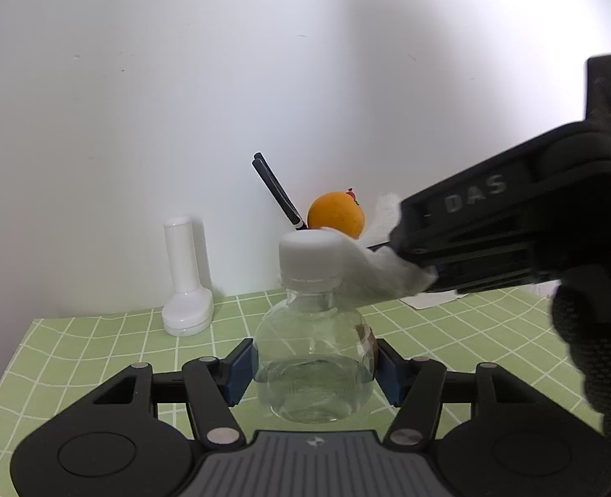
Q1. Give me the range from the camera to point 130,310. Tell me briefly.
A1. Roughly 14.2 in from the viewpoint.

Q2. I'm wondering how far point 272,50 is from point 264,221. Answer in a sentence.
A2. The distance is about 9.0 in.

Q3. Can you tell how far point 264,221 is from the camera? Tell me briefly.
A3. Around 15.5 in.

